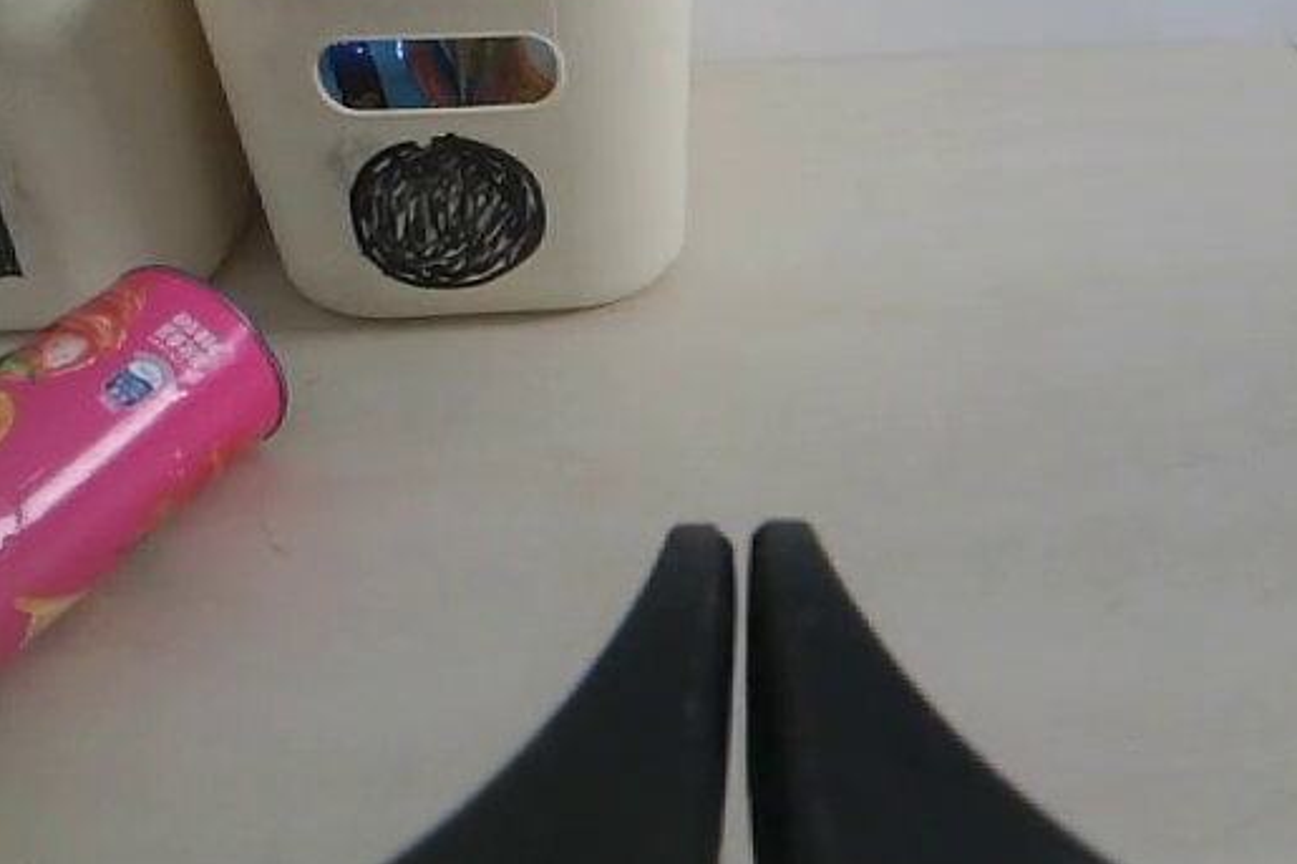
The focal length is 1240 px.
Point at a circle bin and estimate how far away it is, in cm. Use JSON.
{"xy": [572, 217], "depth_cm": 45.2}
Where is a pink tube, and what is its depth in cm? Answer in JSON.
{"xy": [101, 424], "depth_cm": 34.1}
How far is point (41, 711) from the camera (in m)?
0.328
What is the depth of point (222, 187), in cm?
49.1
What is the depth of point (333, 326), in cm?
47.4
